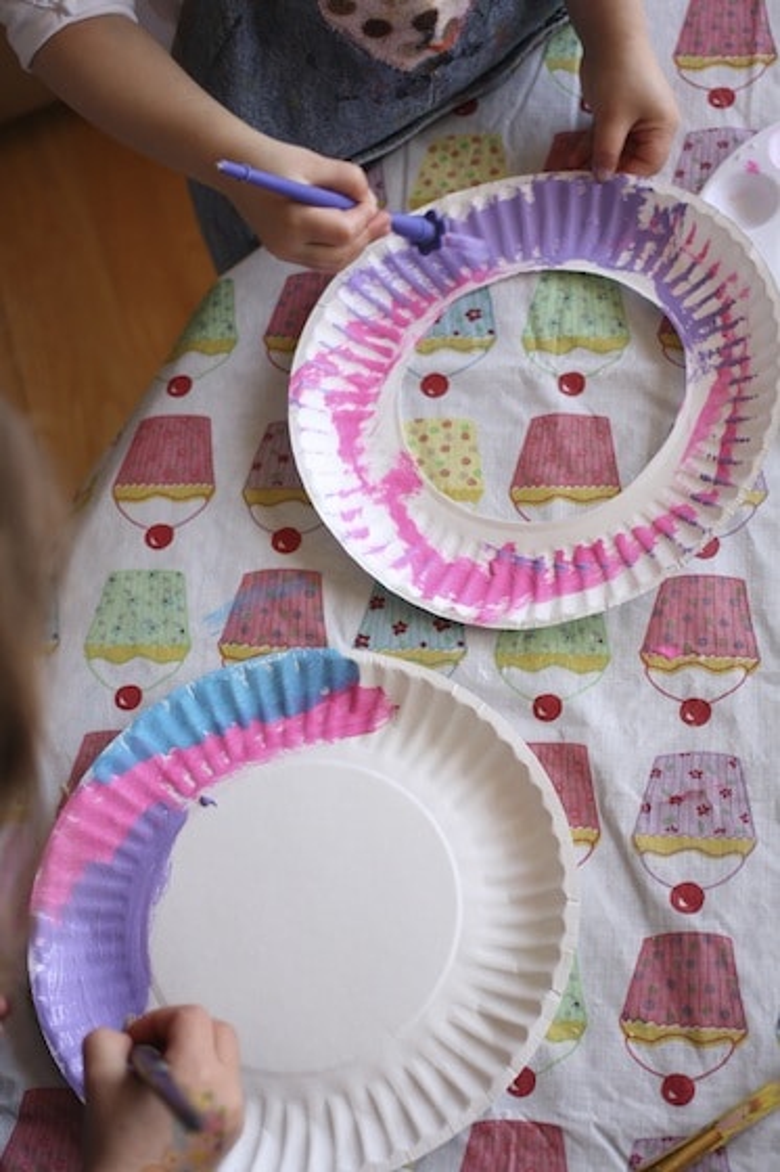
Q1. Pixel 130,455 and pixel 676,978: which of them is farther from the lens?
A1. Pixel 130,455.

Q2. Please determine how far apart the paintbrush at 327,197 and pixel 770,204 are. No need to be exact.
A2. ~21 cm.

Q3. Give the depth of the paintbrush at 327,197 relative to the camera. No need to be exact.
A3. ~88 cm.

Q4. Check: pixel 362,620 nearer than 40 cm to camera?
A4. No.

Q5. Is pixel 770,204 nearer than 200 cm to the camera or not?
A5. Yes.

